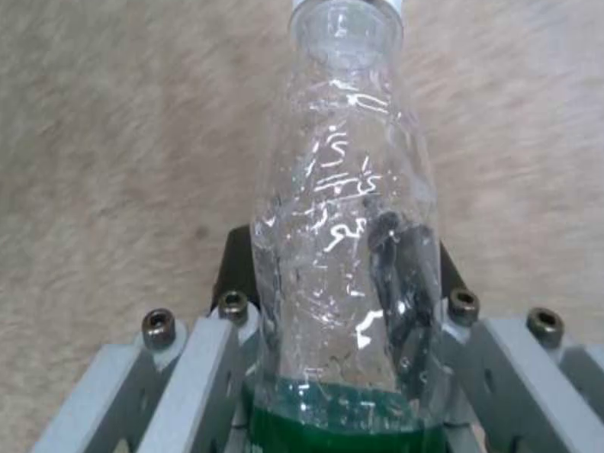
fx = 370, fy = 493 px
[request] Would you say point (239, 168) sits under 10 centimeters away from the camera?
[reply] no
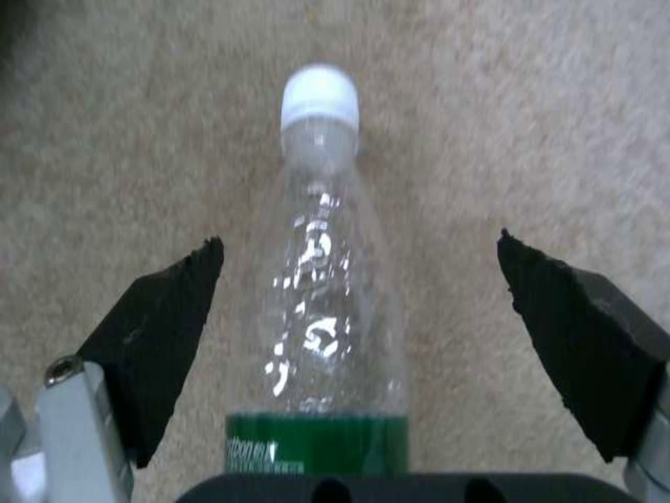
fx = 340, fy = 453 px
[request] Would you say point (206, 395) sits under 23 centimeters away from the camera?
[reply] yes
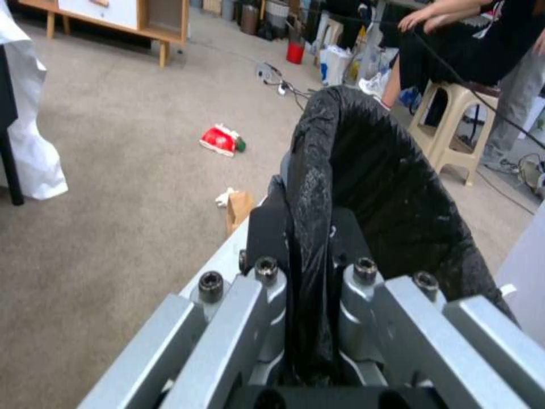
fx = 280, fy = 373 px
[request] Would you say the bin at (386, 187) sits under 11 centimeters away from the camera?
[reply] no
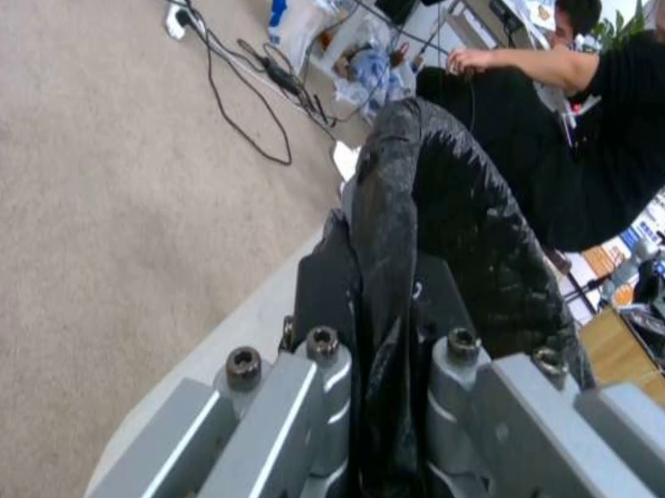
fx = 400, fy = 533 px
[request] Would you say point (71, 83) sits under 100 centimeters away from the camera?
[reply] yes
